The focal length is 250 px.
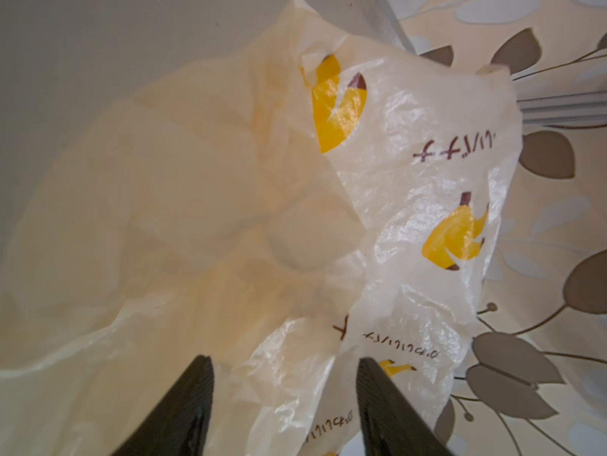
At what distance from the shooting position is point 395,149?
128 mm

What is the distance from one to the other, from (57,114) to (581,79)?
23.90 inches

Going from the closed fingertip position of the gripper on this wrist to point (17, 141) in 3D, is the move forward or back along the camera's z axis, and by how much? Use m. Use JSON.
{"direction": "back", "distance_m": 0.021}

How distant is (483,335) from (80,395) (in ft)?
2.186

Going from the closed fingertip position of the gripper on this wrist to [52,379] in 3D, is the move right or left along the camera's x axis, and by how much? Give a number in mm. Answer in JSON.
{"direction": "left", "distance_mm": 90}

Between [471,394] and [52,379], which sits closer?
[52,379]

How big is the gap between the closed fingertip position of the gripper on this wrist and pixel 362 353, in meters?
0.060

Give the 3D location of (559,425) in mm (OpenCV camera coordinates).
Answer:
(459, 331, 491)

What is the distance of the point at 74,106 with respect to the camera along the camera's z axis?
0.273 feet

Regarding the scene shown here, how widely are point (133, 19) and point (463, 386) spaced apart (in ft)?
2.454

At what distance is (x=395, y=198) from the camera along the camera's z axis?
0.139m

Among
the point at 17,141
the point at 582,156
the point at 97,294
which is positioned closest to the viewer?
the point at 17,141

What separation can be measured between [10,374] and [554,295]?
27.29 inches

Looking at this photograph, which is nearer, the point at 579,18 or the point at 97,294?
the point at 97,294

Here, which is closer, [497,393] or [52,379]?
[52,379]

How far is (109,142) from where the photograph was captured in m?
0.093

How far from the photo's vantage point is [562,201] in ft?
1.589

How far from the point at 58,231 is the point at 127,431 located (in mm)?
93

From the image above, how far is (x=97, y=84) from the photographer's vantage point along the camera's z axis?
87mm

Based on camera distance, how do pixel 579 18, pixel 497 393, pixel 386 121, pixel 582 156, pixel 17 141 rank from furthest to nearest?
pixel 497 393 → pixel 582 156 → pixel 579 18 → pixel 386 121 → pixel 17 141

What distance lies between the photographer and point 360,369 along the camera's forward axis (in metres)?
0.093

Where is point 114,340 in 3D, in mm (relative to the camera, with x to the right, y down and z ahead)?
(-83, 46, 106)

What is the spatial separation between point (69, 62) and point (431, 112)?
0.146m

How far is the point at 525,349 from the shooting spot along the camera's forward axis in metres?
0.517

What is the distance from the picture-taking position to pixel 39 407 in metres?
0.089

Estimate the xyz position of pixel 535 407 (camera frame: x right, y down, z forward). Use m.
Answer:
(0.434, 0.316, 0.510)

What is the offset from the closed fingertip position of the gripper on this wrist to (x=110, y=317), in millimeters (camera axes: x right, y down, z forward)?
(-76, -14, 8)
